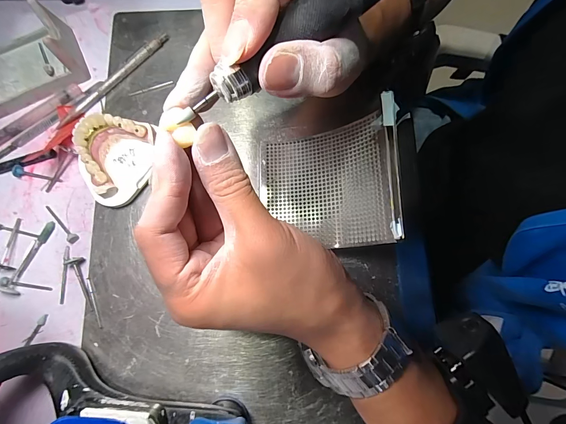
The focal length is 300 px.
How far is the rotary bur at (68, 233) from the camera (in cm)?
26.8
